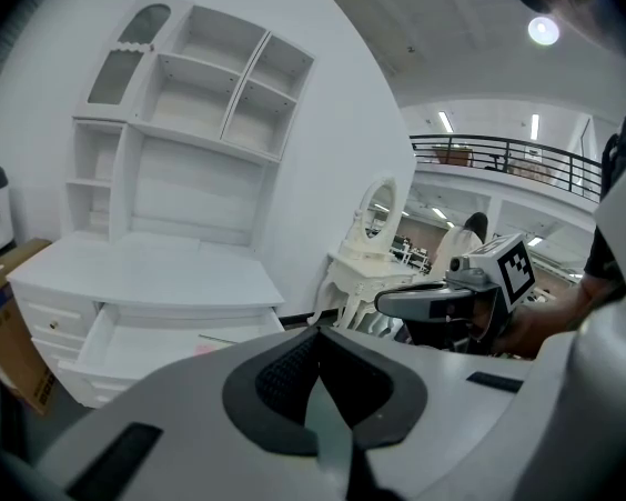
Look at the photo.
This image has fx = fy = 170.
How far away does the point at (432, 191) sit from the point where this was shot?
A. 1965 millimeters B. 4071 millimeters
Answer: B
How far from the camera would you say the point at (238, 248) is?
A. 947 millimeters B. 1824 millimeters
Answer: A
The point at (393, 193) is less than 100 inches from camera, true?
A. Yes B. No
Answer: A
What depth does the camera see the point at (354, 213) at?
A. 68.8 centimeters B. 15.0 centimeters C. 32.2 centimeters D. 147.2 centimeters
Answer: D
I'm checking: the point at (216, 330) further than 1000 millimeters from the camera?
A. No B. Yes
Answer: A
